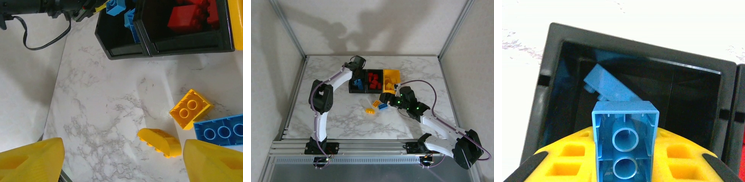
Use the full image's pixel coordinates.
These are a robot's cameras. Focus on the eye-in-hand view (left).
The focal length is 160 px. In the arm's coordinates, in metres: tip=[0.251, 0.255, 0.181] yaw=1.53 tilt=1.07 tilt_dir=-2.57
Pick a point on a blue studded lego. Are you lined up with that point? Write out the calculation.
Blue studded lego: at (225, 133)
Spot straight below the gripper: (223, 147)
Gap right in the image ≈ 0.011 m
Gap up in the image ≈ 0.014 m
Image right, in the arm's axes = (cos(yaw), sin(yaw)) = (cos(1.53), sin(1.53)) = (0.041, 0.999)
Image up, in the arm's axes = (-sin(yaw), cos(yaw)) = (-0.999, 0.041)
Move = gap right × image right + gap up × image up = 0.011 × (0.041, 0.999) + 0.014 × (-0.999, 0.041) = (-0.014, 0.012) m
Target = tip + move = (0.251, 0.255) + (-0.014, 0.012) = (0.237, 0.267) m
Length of the move = √((-0.014)² + 0.012²) = 0.018 m
Lined up (within 0.02 m)? 0.018 < 0.02, so yes
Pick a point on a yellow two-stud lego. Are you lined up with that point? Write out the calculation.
Yellow two-stud lego: at (191, 108)
Spot straight below the gripper: (223, 147)
Gap right in the image ≈ -0.022 m
Gap up in the image ≈ 0.048 m
Image right, in the arm's axes = (cos(yaw), sin(yaw)) = (cos(1.53), sin(1.53)) = (0.041, 0.999)
Image up, in the arm's axes = (-sin(yaw), cos(yaw)) = (-0.999, 0.041)
Move = gap right × image right + gap up × image up = -0.022 × (0.041, 0.999) + 0.048 × (-0.999, 0.041) = (-0.049, -0.020) m
Target = tip + move = (0.251, 0.255) + (-0.049, -0.020) = (0.202, 0.235) m
Length of the move = √((-0.049)² + (-0.020)²) = 0.053 m
Lined up (within 0.02 m)? 0.053 ≥ 0.02, so no
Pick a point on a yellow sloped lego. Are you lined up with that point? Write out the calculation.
Yellow sloped lego: at (159, 142)
Spot straight below the gripper: (223, 147)
Gap right in the image ≈ -0.070 m
Gap up in the image ≈ 0.007 m
Image right, in the arm's axes = (cos(yaw), sin(yaw)) = (cos(1.53), sin(1.53)) = (0.041, 0.999)
Image up, in the arm's axes = (-sin(yaw), cos(yaw)) = (-0.999, 0.041)
Move = gap right × image right + gap up × image up = -0.070 × (0.041, 0.999) + 0.007 × (-0.999, 0.041) = (-0.010, -0.070) m
Target = tip + move = (0.251, 0.255) + (-0.010, -0.070) = (0.241, 0.185) m
Length of the move = √((-0.010)² + (-0.070)²) = 0.071 m
Lined up (within 0.02 m)? 0.071 ≥ 0.02, so no
